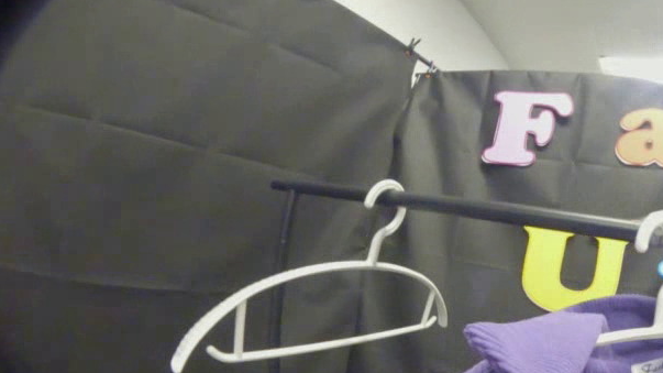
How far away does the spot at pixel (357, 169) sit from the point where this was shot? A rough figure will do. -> 1.28 m
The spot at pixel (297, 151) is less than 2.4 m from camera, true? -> yes
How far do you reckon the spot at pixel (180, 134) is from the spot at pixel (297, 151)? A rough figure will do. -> 0.40 m
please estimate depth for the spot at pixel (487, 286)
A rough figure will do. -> 0.91 m
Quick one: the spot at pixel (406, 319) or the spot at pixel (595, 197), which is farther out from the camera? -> the spot at pixel (406, 319)
